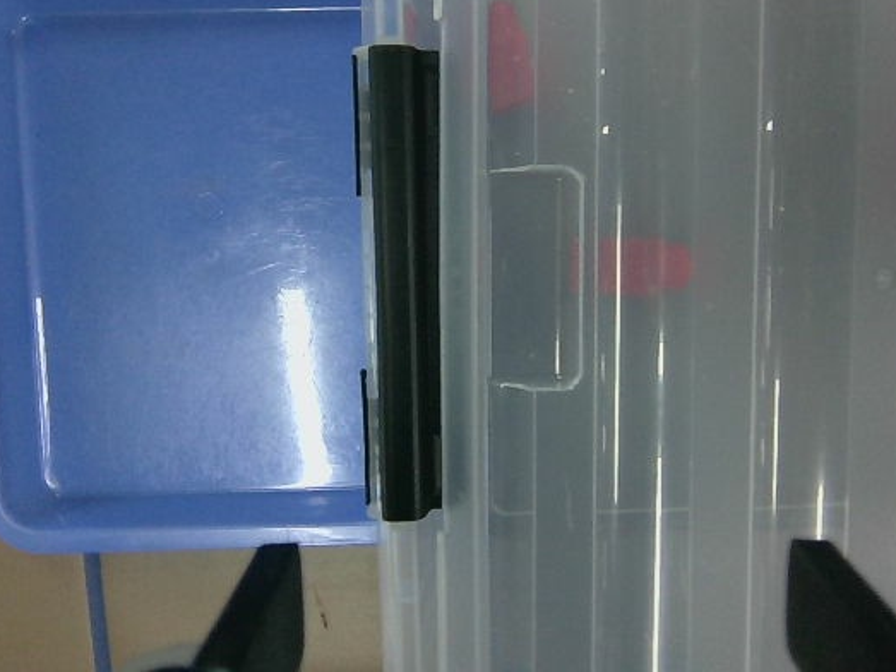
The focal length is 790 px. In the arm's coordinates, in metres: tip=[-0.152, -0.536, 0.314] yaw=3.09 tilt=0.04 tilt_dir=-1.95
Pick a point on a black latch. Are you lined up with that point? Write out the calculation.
Black latch: at (400, 276)
Spot straight below the gripper: (502, 324)
Error right in the picture ≈ -0.043 m
Error up in the picture ≈ 0.044 m
Picture right, in the arm's axes = (cos(yaw), sin(yaw)) = (cos(3.09), sin(3.09)) = (-0.999, 0.052)
Picture up, in the arm's axes = (-sin(yaw), cos(yaw)) = (-0.052, -0.999)
Move = error right * picture right + error up * picture up = -0.043 * (-0.999, 0.052) + 0.044 * (-0.052, -0.999) = (0.041, -0.046) m
Target = tip + move = (-0.152, -0.536) + (0.041, -0.046) = (-0.111, -0.582) m
Distance to move = sqrt(0.041^2 + (-0.046)^2) = 0.062 m
Lined up (within 0.02 m)? 0.062 >= 0.02, so no
